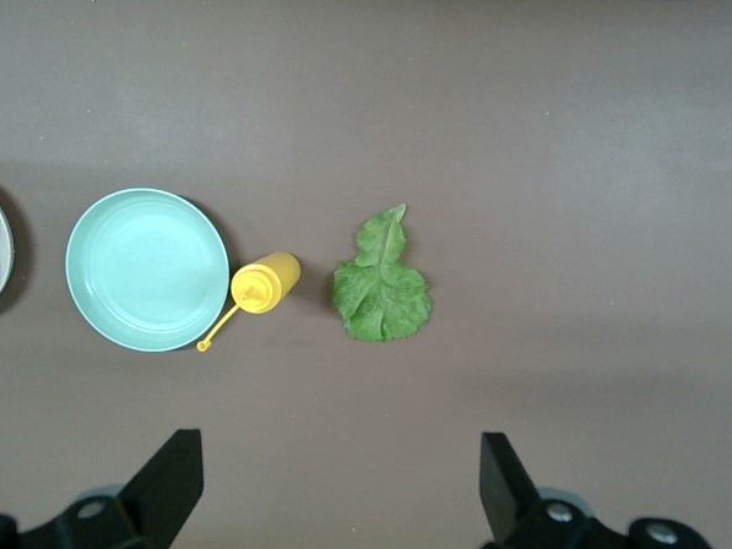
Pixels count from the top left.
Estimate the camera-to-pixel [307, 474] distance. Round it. 63cm
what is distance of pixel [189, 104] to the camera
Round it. 57cm
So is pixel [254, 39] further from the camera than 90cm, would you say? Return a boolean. false
